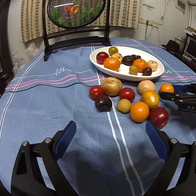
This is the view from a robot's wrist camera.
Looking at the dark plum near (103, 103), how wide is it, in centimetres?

3 centimetres.

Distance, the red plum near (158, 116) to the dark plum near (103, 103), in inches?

4 inches.

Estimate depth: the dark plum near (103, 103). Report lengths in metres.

0.16 metres.

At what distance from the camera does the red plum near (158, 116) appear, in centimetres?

14 centimetres.

